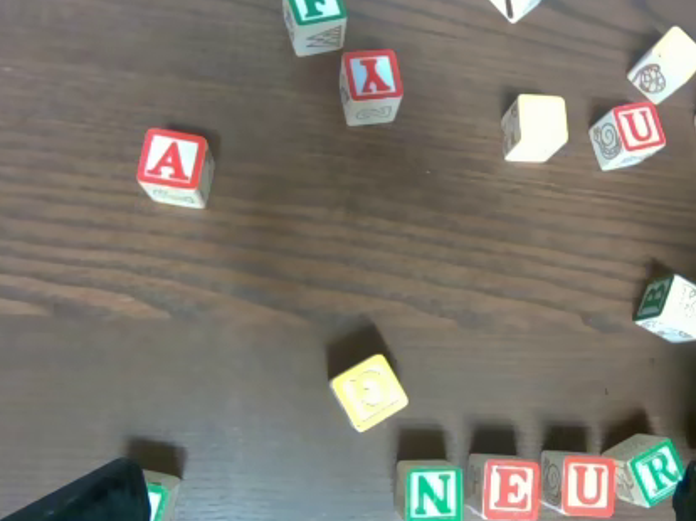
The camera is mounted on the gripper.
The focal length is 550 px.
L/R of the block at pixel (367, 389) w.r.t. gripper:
Left.
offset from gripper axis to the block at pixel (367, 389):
2.0cm to the left, then 9.2cm down.
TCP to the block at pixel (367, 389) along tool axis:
15.9cm.
